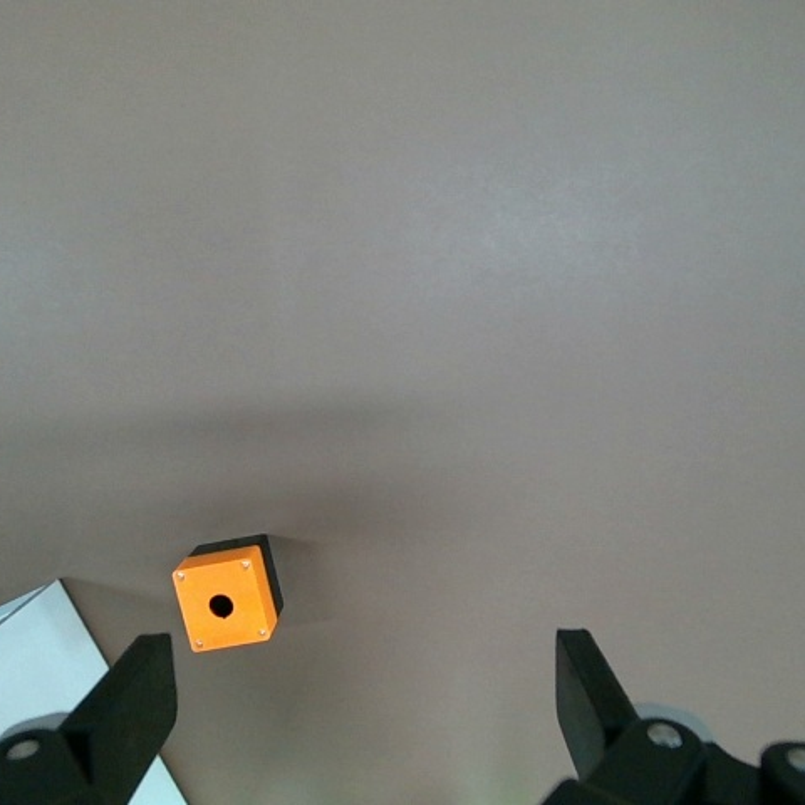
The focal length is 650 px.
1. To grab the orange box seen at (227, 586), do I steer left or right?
Left!
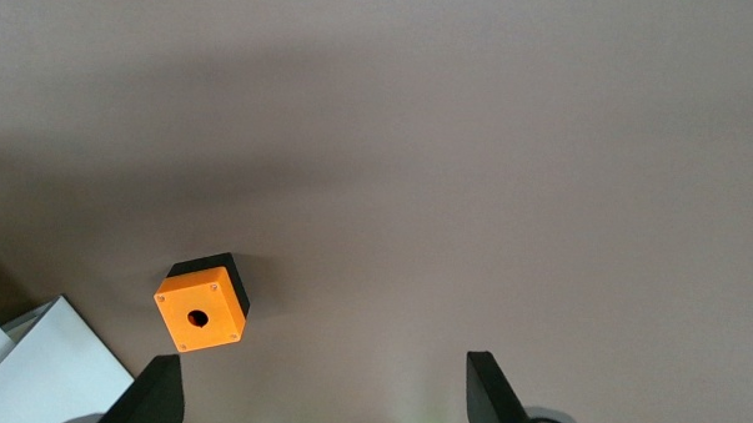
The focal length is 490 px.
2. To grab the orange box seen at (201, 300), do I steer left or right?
Left!
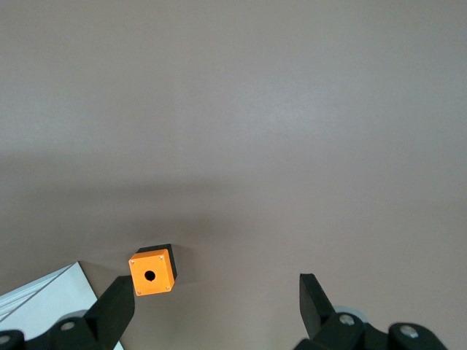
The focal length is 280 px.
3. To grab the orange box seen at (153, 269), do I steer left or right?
Left!
